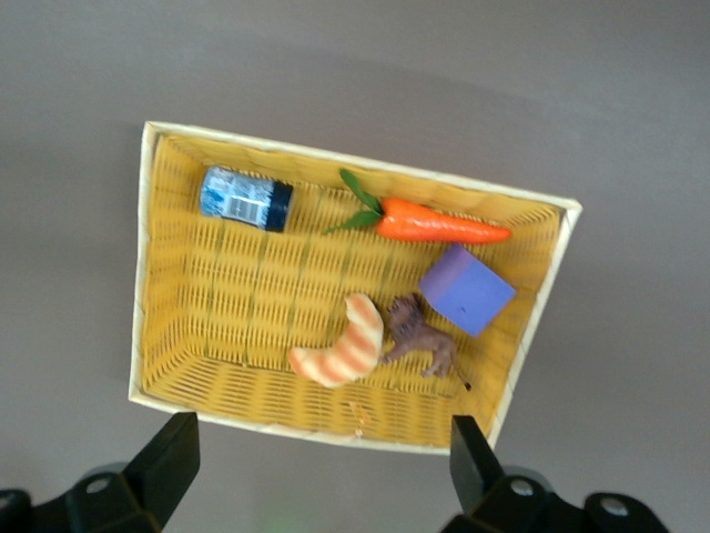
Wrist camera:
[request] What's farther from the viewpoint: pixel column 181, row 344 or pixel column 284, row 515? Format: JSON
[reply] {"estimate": "pixel column 284, row 515"}
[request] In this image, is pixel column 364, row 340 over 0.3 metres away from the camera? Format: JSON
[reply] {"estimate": true}
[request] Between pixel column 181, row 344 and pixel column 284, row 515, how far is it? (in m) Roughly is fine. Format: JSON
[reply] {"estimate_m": 0.28}
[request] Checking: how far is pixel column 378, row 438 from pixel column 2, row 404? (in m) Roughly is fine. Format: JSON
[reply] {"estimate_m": 0.43}
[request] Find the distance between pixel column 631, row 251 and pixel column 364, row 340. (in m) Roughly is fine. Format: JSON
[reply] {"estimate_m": 0.31}
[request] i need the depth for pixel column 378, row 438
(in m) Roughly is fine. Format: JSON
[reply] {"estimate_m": 0.46}
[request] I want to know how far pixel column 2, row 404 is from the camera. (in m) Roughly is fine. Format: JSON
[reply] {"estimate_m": 0.49}
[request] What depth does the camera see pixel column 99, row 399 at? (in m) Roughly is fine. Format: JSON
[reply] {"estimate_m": 0.50}
